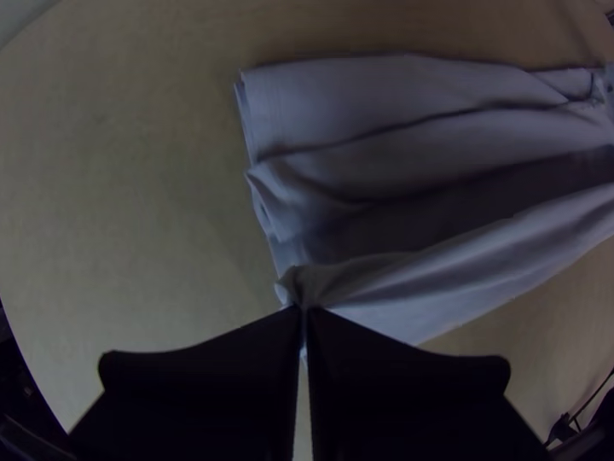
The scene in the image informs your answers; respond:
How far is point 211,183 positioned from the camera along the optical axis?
19.0 cm

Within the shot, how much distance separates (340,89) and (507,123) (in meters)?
0.150

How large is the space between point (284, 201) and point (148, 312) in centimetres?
12.7

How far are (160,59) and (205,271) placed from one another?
0.559ft

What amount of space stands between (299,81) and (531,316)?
0.977ft

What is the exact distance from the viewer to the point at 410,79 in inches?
7.33

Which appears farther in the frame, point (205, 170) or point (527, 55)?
point (527, 55)

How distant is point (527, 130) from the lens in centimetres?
20.0

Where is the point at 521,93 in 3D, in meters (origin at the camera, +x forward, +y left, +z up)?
(0.199, -0.201, 0.129)

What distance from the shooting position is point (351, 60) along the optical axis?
18.0cm

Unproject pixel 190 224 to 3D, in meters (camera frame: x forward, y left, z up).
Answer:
(0.189, 0.079, 0.004)

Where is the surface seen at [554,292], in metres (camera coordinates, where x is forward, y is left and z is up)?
(0.227, -0.265, -0.065)

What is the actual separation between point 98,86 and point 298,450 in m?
0.350

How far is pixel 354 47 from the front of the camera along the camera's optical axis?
0.200 m

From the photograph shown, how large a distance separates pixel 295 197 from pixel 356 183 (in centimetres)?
4.0

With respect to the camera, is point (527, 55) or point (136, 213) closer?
point (136, 213)

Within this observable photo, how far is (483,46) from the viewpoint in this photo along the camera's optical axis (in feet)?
0.707

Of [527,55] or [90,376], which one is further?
[527,55]

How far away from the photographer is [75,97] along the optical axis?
17.5 cm

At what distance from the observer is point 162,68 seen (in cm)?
18.3

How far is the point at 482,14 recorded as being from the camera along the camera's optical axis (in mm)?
217
